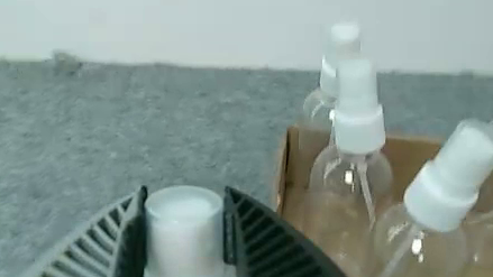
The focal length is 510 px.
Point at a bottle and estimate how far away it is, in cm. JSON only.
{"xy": [350, 177], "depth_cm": 28.1}
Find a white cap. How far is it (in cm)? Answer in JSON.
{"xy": [475, 153], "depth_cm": 20.0}
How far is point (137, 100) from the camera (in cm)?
39.3
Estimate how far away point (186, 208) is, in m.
0.126
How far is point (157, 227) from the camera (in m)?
0.120
